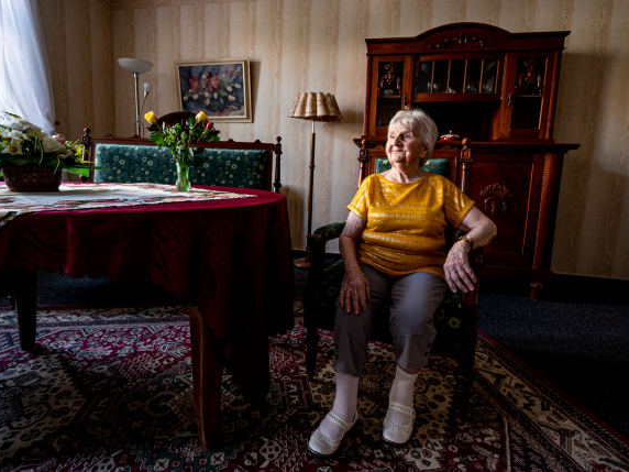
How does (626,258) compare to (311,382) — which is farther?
(626,258)

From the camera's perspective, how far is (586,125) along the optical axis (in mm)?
3527

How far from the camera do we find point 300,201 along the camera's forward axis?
4205mm

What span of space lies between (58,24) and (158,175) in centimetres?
217

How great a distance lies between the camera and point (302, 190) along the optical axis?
164 inches

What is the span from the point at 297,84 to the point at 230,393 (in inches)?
132

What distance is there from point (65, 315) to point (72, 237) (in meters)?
1.67

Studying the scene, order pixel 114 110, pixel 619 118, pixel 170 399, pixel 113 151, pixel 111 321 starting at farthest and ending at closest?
pixel 114 110
pixel 619 118
pixel 113 151
pixel 111 321
pixel 170 399

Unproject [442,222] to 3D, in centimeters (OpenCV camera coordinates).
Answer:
(47, -5, 145)

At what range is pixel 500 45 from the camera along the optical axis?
126 inches

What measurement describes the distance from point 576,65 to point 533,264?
1878 mm

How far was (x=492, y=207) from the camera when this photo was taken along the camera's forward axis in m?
3.05

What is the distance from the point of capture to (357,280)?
1363mm

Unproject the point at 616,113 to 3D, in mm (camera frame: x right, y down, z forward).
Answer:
(2603, -1053, 3470)

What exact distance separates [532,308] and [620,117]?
2031mm

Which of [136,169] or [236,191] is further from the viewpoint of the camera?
[136,169]

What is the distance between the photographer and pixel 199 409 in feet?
3.93

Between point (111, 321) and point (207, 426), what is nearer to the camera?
point (207, 426)

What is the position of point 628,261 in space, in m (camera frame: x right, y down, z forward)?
(2.78, 0.22, 3.57)

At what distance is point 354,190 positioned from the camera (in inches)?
161

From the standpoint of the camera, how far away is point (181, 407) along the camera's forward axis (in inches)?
56.2

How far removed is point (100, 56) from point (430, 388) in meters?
4.58

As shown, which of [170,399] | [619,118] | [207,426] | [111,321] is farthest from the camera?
[619,118]
